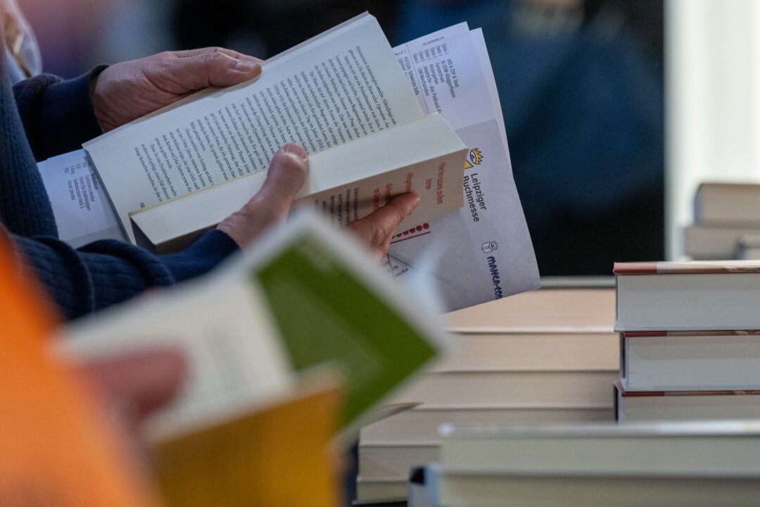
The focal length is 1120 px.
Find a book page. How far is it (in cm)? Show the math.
Pixel: (257, 120)
Edges: (103, 179), (397, 65)
Size in pixels = sqrt((397 - 103)**2 + (179 - 65)**2) = 315 px
True size ~ 20.5 cm
Distance from the camera = focal length * true size / size in pixels = 1120 * 20.5 / 315 = 72.9 cm
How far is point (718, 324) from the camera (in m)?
0.731
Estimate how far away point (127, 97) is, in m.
0.826
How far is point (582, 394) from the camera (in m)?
0.964
